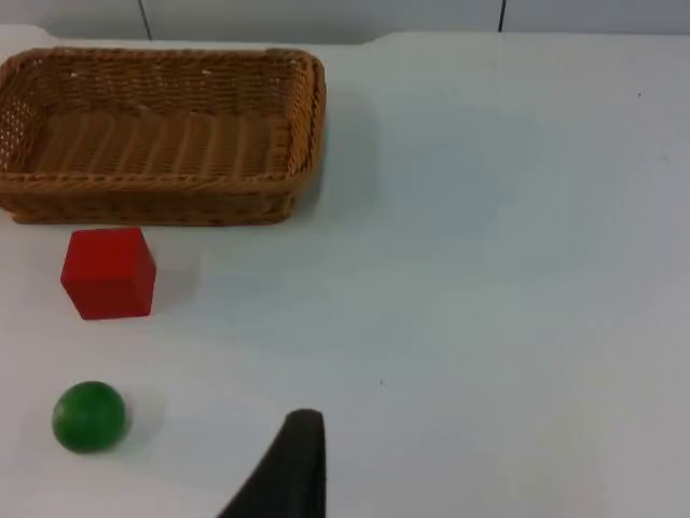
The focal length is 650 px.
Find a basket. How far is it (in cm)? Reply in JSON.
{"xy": [152, 206], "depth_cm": 52.7}
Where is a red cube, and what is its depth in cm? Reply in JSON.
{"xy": [109, 273], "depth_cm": 46.0}
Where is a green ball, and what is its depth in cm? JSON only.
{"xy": [90, 414], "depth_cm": 40.4}
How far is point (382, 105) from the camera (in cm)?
66.3
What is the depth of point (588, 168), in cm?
59.6
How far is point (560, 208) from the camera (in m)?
0.56
